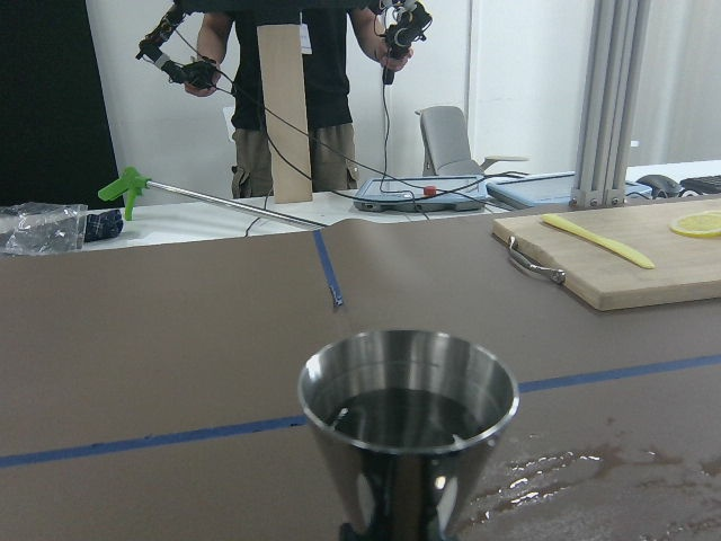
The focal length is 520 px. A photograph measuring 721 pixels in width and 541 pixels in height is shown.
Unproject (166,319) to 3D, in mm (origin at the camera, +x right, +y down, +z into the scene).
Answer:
(-175, 42, 472)

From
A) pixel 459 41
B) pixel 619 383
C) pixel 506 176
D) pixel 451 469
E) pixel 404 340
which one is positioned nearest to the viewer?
pixel 451 469

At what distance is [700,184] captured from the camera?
48.23 inches

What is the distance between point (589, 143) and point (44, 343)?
67.0cm

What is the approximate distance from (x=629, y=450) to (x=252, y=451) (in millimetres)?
213

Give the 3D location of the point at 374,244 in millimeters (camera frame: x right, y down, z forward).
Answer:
(17, -35, 638)

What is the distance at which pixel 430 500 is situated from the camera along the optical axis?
15.3 centimetres

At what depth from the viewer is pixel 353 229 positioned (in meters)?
0.68

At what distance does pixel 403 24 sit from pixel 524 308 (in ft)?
3.24

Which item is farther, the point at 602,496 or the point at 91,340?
the point at 91,340

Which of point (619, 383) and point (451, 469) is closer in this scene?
point (451, 469)

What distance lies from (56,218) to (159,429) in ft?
2.56

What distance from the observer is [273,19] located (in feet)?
3.75

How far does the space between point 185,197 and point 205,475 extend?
902 mm

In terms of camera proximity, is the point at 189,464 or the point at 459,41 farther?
the point at 459,41

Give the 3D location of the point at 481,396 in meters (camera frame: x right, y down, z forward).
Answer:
(0.044, 0.045, 0.191)

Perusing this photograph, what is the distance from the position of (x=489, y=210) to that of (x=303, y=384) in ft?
3.35

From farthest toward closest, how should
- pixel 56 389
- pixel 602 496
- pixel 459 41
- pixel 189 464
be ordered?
1. pixel 459 41
2. pixel 56 389
3. pixel 189 464
4. pixel 602 496

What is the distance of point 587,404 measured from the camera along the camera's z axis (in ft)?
1.09

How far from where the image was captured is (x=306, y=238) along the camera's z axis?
669mm

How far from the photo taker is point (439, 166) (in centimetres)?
220.1

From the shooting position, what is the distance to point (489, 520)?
9.96 inches

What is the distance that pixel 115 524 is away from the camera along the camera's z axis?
26.0 centimetres
